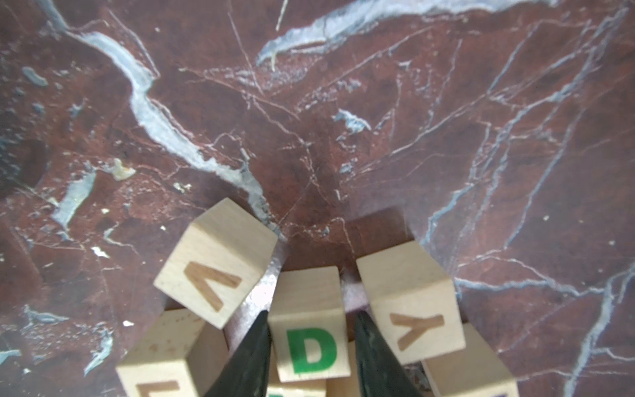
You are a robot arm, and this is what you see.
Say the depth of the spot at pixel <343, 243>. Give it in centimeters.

10.8

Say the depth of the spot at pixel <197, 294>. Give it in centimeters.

8.2

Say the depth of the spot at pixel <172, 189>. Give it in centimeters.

10.4

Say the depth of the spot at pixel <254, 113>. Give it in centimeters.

9.5

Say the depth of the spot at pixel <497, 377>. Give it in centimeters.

9.1

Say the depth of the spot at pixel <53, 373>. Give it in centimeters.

13.2

